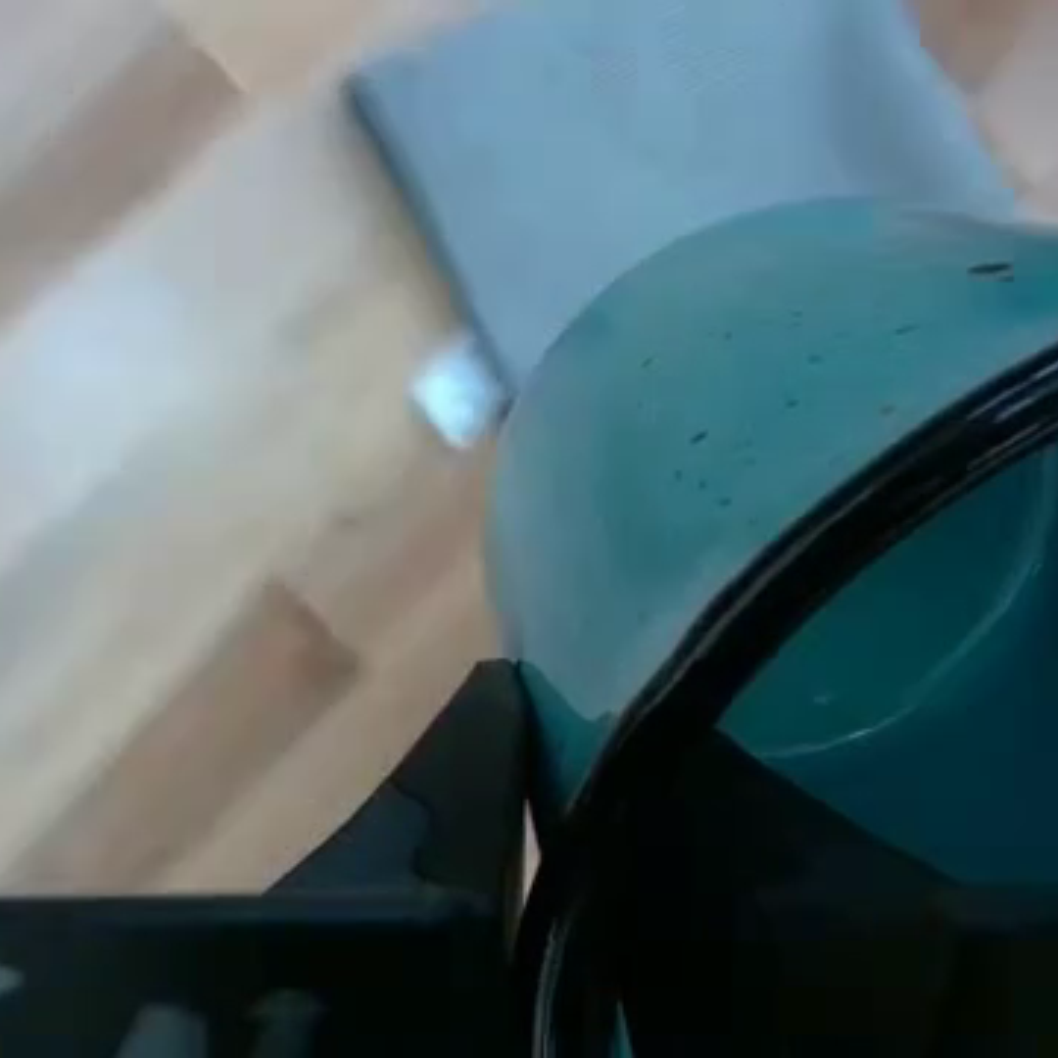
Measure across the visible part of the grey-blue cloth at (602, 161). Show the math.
Actual size ≈ 15.0 cm
Edge pixels: (424, 225), (925, 47)
Apparent size = sqrt((925 - 424)^2 + (225 - 47)^2) = 532 px
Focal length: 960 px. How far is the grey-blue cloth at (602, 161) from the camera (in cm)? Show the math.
Distance = focal length * actual size / apparent size = 960 * 15.0 / 532 = 27.1 cm
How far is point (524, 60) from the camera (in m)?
0.254
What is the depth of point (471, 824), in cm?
6.8
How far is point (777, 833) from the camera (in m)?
0.066
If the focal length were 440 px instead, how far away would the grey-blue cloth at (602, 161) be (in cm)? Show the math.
Distance = focal length * actual size / apparent size = 440 * 15.0 / 532 = 12.4 cm
